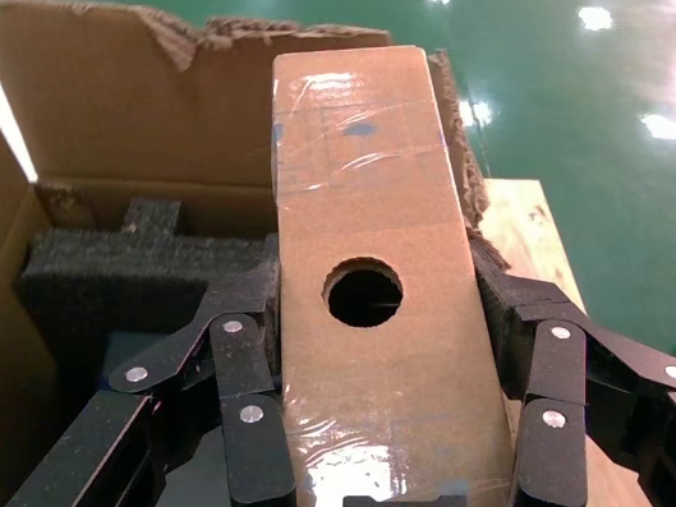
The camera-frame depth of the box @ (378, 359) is 129 mm.
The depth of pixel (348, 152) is 158 mm.
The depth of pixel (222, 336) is 111 mm.
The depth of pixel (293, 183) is 154 mm.
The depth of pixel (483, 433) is 120 mm.
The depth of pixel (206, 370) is 111 mm.
